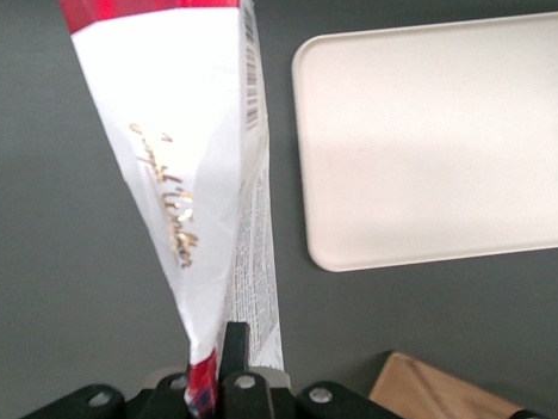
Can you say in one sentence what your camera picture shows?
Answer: A black gripper holds the end of a white and red package with gold lettering over a grey surface, with an empty cream tray to the right and part of a wooden object at the bottom right.
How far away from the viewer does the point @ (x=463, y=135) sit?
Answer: Approximately 54.0 cm.
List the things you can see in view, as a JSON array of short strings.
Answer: ["white and red package with gold script lettering", "cream tray", "light brown wooden object", "black gripper", "grey surface"]
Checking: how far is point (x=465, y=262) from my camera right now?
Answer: Its depth is about 56.6 cm.
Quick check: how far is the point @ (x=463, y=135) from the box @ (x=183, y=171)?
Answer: About 49.9 cm apart.
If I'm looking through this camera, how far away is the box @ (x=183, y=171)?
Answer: The camera is 10.6 cm from the box @ (x=183, y=171).
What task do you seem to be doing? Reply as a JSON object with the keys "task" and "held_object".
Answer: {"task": "picking up or moving a package, possibly to put it on the tray", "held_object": "white and red package"}
